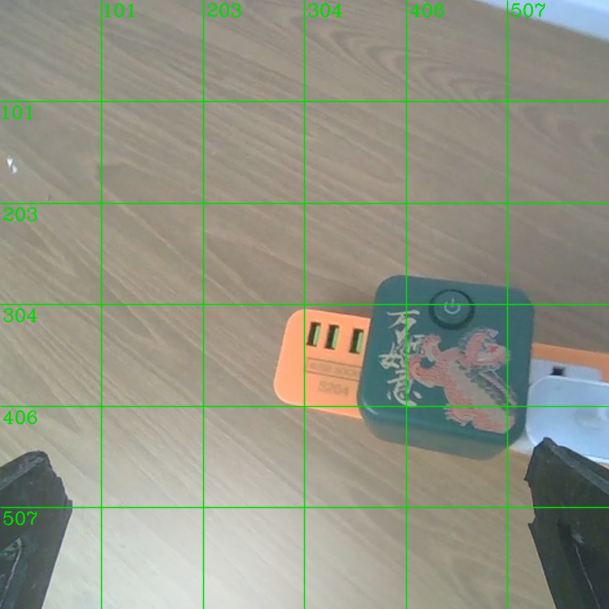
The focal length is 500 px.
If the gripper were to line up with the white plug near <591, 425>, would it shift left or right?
right
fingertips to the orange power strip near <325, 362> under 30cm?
yes
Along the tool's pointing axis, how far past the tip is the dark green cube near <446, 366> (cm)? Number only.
7.2
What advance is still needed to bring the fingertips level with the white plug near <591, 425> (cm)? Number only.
6.4
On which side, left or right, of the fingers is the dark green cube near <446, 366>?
right
